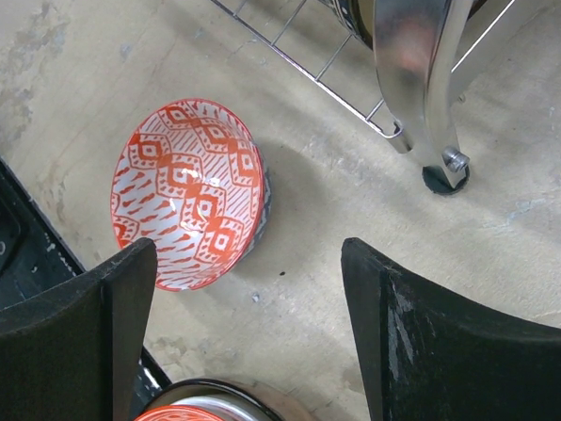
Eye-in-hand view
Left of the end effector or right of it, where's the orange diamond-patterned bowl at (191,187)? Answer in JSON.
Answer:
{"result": "left"}
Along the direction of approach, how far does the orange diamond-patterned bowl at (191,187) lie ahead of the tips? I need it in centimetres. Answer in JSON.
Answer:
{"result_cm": 11.4}
